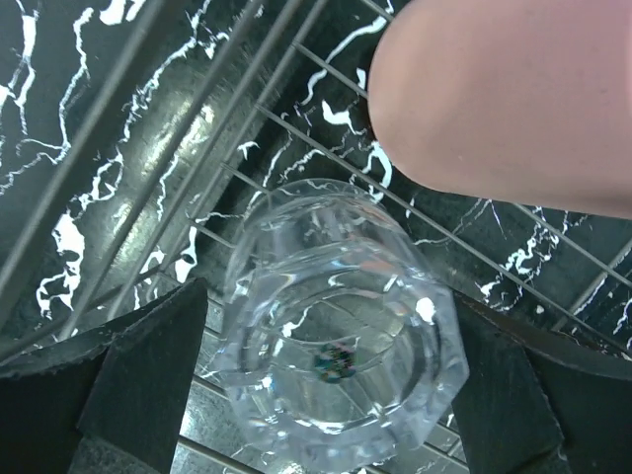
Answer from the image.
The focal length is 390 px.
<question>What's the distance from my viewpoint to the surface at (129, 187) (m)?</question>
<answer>Around 0.195 m.</answer>
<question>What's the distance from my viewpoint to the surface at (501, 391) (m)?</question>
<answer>Around 0.091 m.</answer>
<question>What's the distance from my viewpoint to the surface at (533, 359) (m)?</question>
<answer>Around 0.078 m.</answer>
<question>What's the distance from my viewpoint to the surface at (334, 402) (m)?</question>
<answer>Around 0.107 m.</answer>
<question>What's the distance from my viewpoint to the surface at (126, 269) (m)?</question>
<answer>Around 0.206 m.</answer>
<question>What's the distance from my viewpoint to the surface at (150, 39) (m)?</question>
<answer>Around 0.179 m.</answer>
